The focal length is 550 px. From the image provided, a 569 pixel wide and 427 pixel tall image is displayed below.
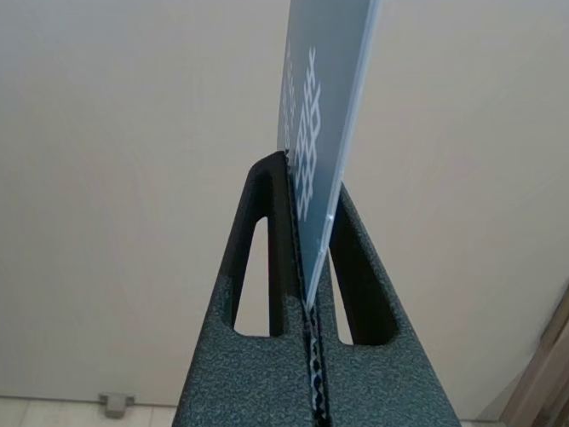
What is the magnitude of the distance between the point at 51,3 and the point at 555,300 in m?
0.689

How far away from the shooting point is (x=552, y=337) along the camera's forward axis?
76.5 cm

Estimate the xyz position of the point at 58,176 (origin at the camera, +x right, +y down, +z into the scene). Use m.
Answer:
(-0.254, -0.041, 0.596)

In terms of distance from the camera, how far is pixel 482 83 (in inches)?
22.27

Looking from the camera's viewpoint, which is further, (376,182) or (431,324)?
(431,324)

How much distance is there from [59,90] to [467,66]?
16.10 inches

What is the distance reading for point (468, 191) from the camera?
2.091 feet

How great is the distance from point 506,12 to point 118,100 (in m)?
0.384

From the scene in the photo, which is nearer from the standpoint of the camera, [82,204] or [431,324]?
[82,204]

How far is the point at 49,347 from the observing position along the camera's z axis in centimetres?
74.5

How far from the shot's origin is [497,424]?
0.887m

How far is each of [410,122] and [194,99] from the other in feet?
0.741

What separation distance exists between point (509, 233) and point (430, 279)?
0.353 ft

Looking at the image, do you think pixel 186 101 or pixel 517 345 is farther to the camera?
pixel 517 345

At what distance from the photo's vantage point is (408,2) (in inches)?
20.32

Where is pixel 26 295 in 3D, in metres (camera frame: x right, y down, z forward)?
(-0.336, 0.107, 0.691)

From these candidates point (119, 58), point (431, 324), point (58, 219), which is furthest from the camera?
point (431, 324)

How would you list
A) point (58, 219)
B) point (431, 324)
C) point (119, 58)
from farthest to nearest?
point (431, 324) → point (58, 219) → point (119, 58)

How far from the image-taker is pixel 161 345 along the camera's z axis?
0.751 m

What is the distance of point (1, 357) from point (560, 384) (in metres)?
0.797

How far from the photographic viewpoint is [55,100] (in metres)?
0.547

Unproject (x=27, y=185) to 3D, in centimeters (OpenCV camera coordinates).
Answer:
(-29.2, -3.2, 60.1)

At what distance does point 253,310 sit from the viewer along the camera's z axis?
0.731m
